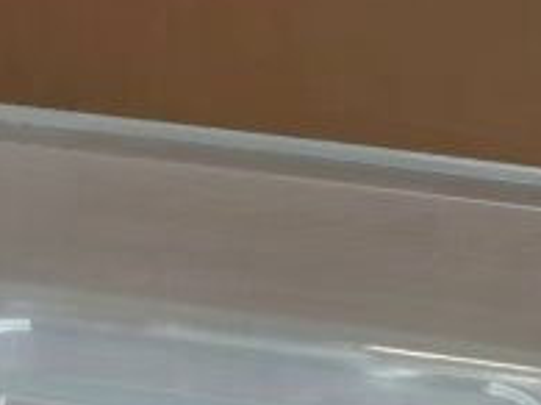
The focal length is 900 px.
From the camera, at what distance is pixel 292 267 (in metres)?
0.407

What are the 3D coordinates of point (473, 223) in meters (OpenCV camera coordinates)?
(0.084, 0.008, 0.368)

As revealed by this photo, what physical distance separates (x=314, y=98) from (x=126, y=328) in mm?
251

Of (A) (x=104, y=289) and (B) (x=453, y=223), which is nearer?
(B) (x=453, y=223)

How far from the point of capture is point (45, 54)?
27.31 inches

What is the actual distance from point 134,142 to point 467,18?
10.52 inches

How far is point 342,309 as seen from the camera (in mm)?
411

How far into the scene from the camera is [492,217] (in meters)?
0.364

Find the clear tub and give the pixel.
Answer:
[181, 392]

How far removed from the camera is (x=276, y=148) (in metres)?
0.388

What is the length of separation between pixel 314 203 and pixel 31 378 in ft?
0.553

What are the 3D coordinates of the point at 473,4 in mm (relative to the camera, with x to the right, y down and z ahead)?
(129, -125, 572)

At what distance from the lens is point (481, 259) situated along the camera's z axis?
0.376 m

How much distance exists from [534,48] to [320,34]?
140 millimetres

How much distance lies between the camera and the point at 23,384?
247 mm

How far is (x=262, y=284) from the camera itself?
0.417m
